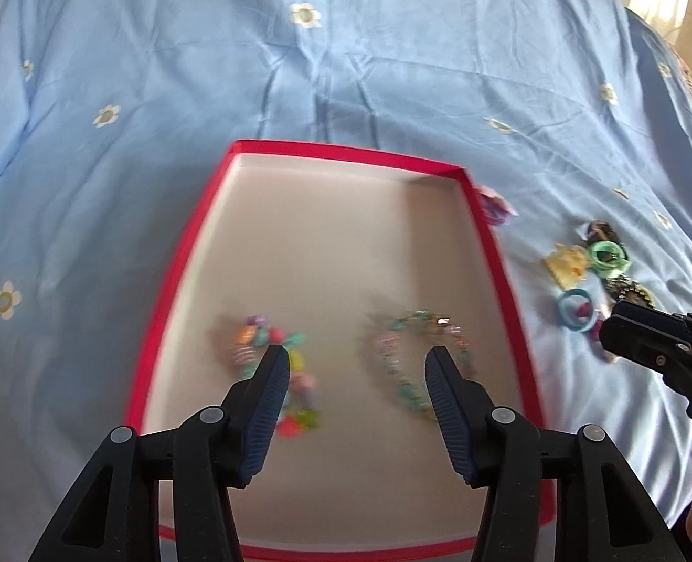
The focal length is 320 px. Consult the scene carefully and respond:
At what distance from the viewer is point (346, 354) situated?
0.19 metres

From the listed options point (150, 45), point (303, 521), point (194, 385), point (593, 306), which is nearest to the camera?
point (303, 521)

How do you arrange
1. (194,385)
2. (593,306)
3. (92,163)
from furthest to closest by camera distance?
(92,163) > (593,306) > (194,385)

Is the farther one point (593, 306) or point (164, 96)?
point (164, 96)

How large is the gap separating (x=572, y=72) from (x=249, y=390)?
70.1cm

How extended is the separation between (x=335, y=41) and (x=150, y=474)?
50.4 cm

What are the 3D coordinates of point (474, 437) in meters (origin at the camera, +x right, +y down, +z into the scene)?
(0.031, 0.039, 0.069)

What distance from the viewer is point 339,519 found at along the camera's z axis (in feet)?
0.43

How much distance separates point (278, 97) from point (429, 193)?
25.3 centimetres

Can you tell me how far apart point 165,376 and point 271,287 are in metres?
0.09

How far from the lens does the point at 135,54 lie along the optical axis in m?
0.33

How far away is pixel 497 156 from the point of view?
32.4cm

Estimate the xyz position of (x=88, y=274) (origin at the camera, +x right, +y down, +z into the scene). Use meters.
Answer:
(-0.219, -0.003, 0.210)

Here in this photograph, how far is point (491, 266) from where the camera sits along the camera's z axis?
8.54 inches

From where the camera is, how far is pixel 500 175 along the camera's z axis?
0.31 meters

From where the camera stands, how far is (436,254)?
24.0cm

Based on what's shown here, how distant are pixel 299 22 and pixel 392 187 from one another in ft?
0.99

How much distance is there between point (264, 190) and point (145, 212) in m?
0.11

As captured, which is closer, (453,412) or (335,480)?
(453,412)

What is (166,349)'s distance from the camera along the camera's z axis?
0.16 m

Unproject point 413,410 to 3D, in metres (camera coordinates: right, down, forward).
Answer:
(0.037, 0.073, 0.169)

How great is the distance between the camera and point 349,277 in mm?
219

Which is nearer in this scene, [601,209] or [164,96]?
[601,209]
